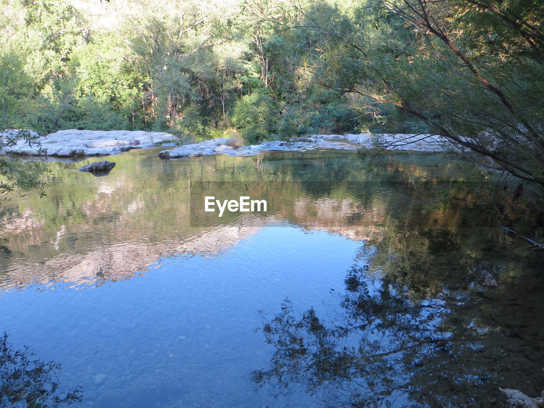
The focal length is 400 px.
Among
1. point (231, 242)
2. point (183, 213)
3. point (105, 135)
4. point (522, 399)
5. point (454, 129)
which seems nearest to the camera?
point (522, 399)

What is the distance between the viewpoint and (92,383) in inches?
148

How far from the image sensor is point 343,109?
22553 millimetres

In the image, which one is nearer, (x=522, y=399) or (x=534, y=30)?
(x=522, y=399)

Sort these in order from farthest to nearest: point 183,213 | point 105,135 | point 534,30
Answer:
point 105,135 > point 183,213 > point 534,30

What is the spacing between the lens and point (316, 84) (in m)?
7.30

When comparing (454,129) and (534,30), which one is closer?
(534,30)

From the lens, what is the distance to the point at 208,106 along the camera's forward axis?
3014cm

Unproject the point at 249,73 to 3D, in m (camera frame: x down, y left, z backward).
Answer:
(-9.44, 1.65, -28.56)

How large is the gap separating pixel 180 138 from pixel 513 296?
74.5ft

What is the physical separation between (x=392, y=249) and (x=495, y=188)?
281cm

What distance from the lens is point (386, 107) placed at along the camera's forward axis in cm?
741

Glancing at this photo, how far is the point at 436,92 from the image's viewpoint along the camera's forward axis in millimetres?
6112

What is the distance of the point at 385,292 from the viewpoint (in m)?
5.45

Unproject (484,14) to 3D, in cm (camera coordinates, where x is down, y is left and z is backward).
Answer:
(-228, -256, -477)

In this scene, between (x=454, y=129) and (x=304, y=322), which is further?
(x=454, y=129)

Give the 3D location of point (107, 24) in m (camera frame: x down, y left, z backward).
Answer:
(-12.93, 11.84, -28.61)

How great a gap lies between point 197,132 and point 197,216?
19595 mm

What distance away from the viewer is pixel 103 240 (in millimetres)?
7396

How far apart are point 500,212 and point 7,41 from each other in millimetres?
27158

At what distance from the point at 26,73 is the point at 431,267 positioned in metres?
27.3

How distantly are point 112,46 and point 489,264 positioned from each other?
3072cm

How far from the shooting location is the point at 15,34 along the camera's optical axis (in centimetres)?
2663
